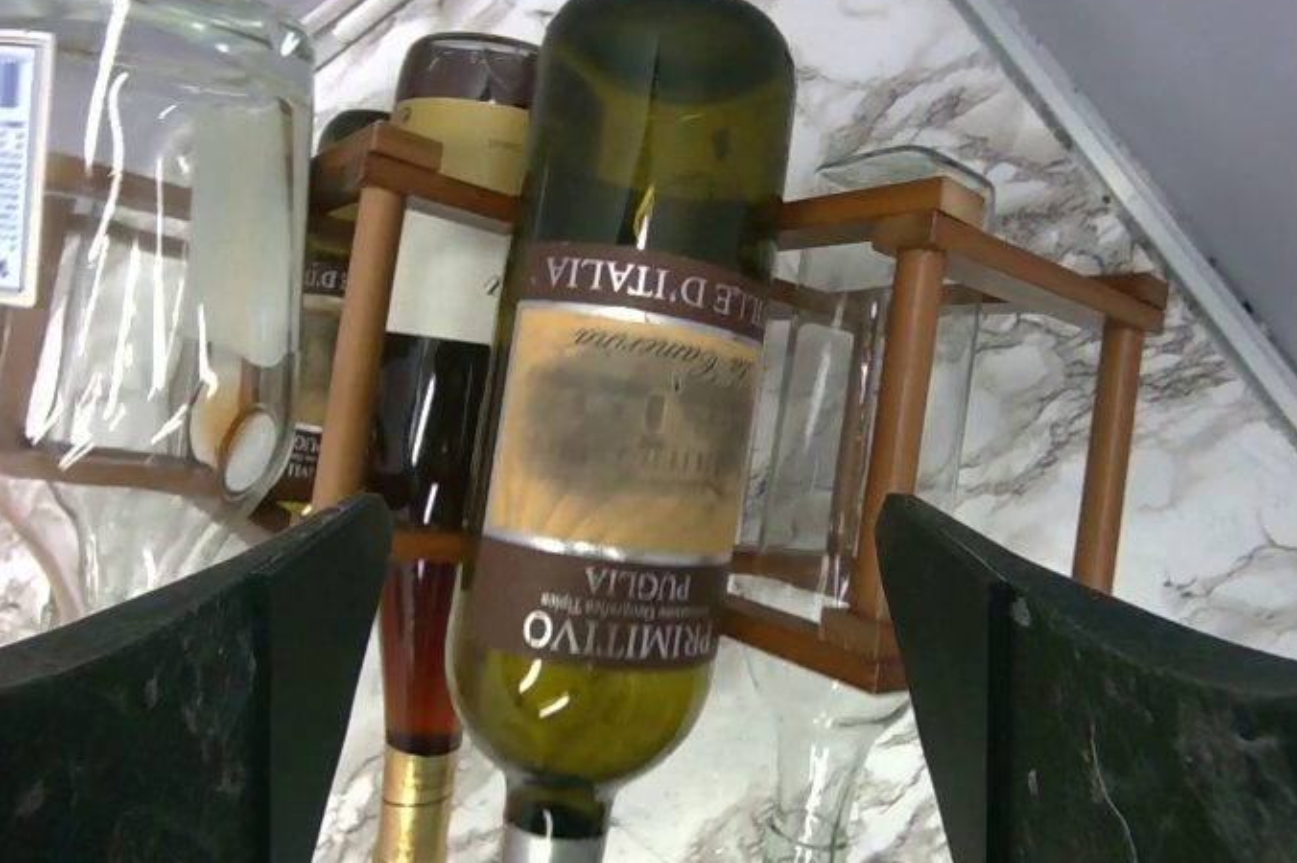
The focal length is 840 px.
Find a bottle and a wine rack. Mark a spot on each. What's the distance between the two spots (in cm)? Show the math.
Bottle: at (639, 259), depth ≈ 19.9 cm
Wine rack: at (912, 219), depth ≈ 21.2 cm
Offset in the image plane ≈ 7.0 cm
Depth offset = 21.2 - 19.9 = 1.3 cm
Total distance = sqrt(offset in the image plane^2 + depth offset^2) = sqrt(7.0^2 + 1.3^2) = 7.1 cm
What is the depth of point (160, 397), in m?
0.232
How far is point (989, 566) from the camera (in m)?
0.106
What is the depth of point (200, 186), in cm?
22.4
